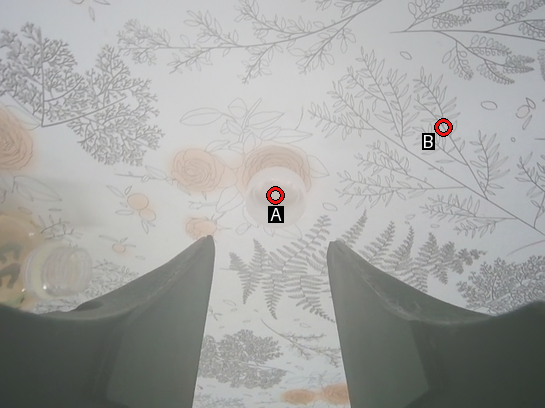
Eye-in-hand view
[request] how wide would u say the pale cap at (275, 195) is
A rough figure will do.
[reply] I'd say 3 centimetres.
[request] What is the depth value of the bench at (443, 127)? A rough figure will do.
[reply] It's 16 centimetres away.
